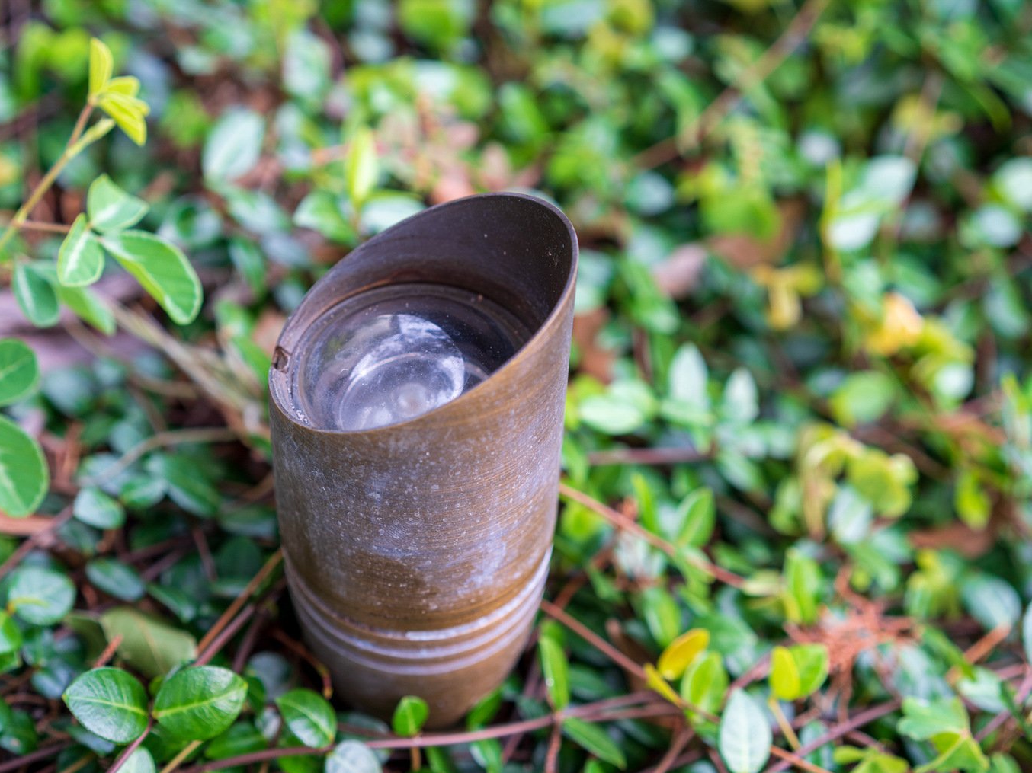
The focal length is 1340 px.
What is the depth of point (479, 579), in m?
0.287
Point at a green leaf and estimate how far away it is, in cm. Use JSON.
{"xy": [3, 461], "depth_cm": 31.3}
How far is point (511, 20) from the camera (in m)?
0.453
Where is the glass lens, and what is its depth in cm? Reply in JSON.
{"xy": [401, 355], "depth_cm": 29.3}
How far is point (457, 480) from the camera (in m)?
0.264
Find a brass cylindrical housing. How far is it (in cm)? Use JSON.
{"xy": [434, 475], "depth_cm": 26.3}
